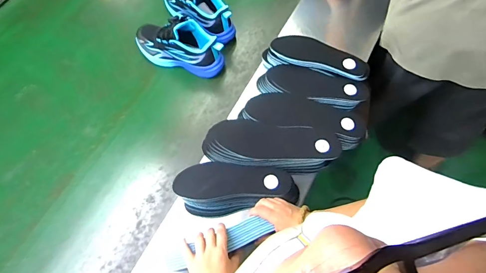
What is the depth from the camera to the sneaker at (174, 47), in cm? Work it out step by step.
Edges: (135, 34), (224, 58)
True size across the view ≈ 23.0 cm
Apparent size = √((224 − 135)² + (58 − 34)²) = 92 px
Focal length ≈ 330 px
Distance from the camera = focal length × true size ÷ apparent size = 330 × 23.0 ÷ 92 = 82.5 cm
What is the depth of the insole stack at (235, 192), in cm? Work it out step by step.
Edges: (177, 195), (291, 175)
True size across the view ≈ 23.6 cm
Apparent size = √((291 − 177)² + (195 − 175)²) = 116 px
Distance from the camera = focal length × true size ÷ apparent size = 330 × 23.6 ÷ 116 = 67.1 cm
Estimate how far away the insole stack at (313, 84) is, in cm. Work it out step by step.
Edges: (260, 76), (369, 97)
True size across the view ≈ 25.9 cm
Apparent size = √((369 − 260)² + (97 − 76)²) = 111 px
Distance from the camera = focal length × true size ÷ apparent size = 330 × 25.9 ÷ 111 = 77.0 cm
